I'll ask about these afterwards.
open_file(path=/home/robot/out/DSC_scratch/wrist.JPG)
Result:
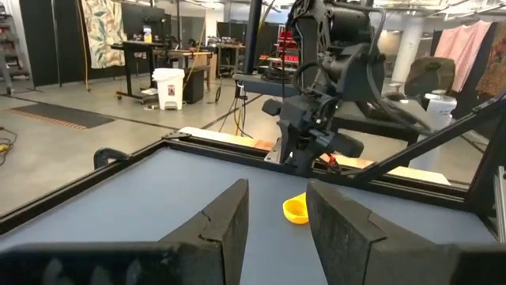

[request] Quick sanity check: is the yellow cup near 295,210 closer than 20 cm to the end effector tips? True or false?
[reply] false
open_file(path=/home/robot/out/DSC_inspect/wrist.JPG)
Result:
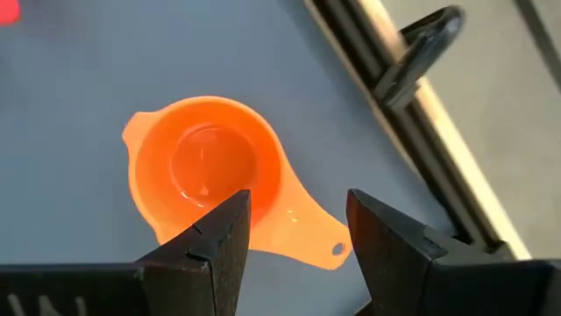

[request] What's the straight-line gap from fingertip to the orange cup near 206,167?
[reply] 12.2 cm
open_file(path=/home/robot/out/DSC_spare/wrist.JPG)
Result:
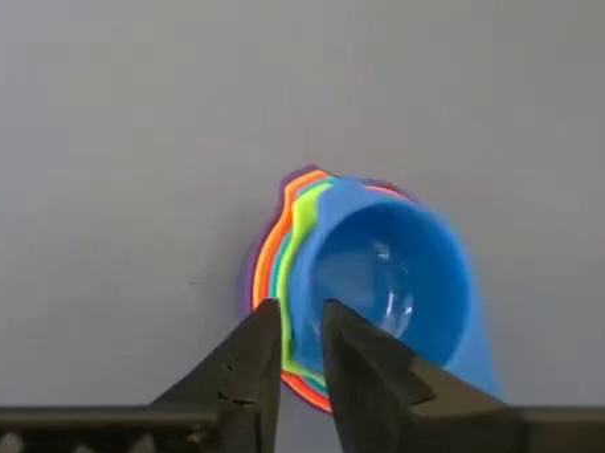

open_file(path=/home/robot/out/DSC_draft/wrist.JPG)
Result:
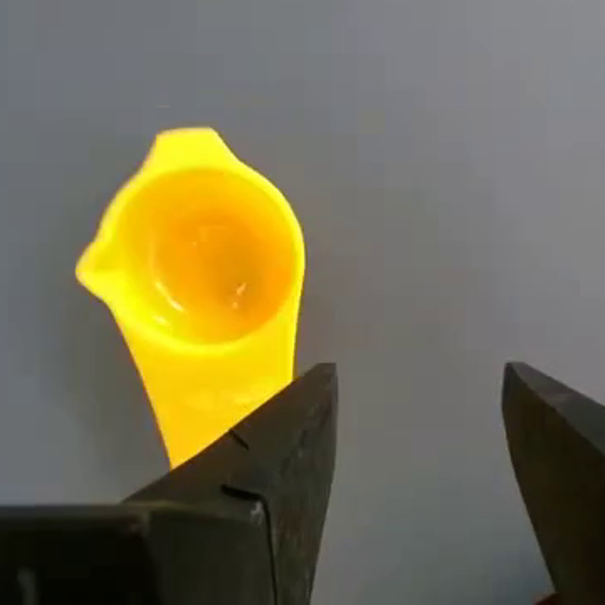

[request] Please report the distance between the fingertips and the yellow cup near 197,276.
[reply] 9.1 cm
